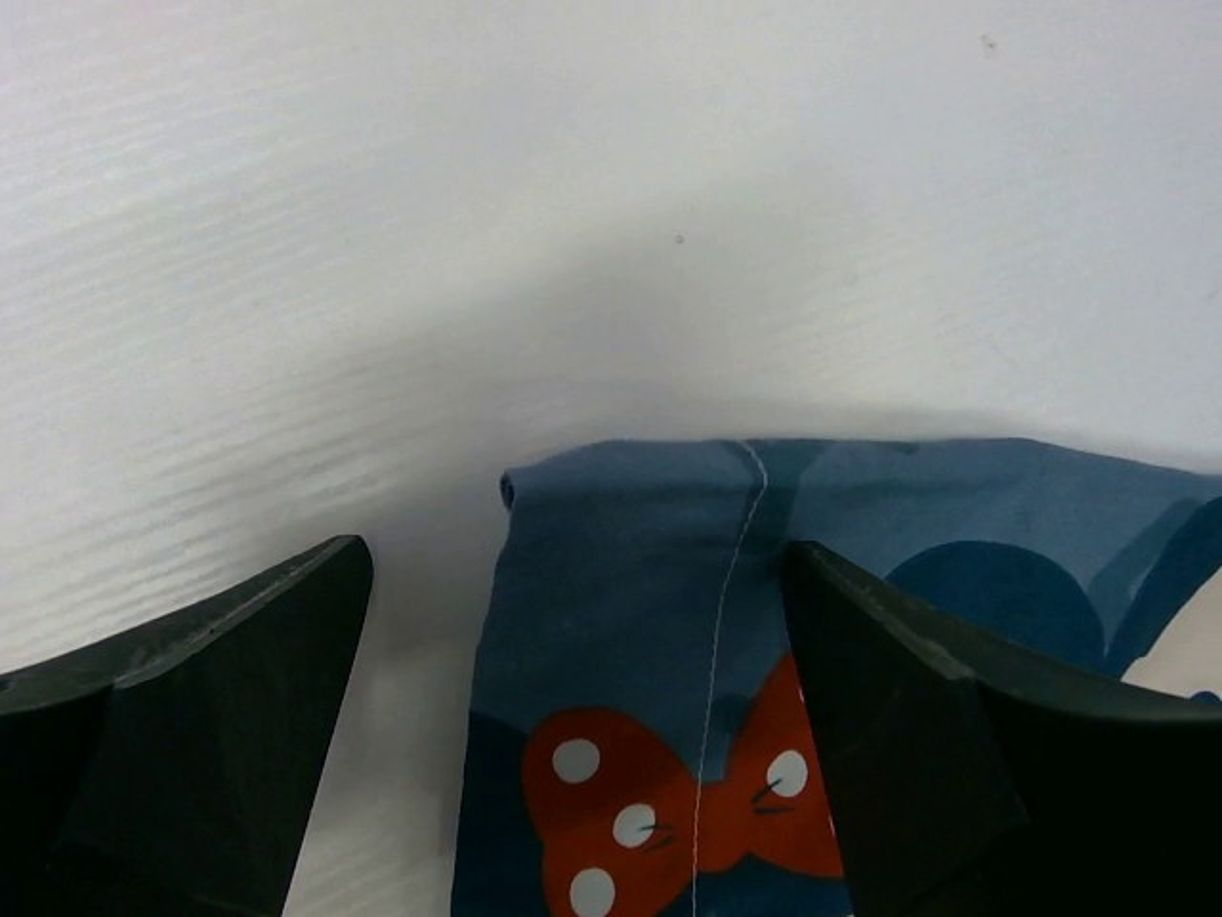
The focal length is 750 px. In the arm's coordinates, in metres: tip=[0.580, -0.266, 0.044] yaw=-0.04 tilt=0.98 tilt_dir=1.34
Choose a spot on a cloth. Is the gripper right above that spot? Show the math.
Cloth: pixel (631, 574)
Spot straight below the gripper: (570, 554)
Gap right in the image ≈ 0.012 m
Gap up in the image ≈ -0.005 m
Image right, in the arm's axes = (cos(yaw), sin(yaw)) = (cos(-0.04), sin(-0.04)) = (0.999, -0.040)
Image up, in the arm's axes = (-sin(yaw), cos(yaw)) = (0.040, 0.999)
Move = gap right * image right + gap up * image up = 0.012 * (0.999, -0.040) + (-0.005) * (0.040, 0.999) = (0.012, -0.005) m
Target = tip + move = (0.580, -0.266) + (0.012, -0.005) = (0.592, -0.271) m
Length of the move = sqrt(0.012^2 + (-0.005)^2) = 0.013 m
Lined up (within 0.02 m)? 0.013 < 0.02, so yes
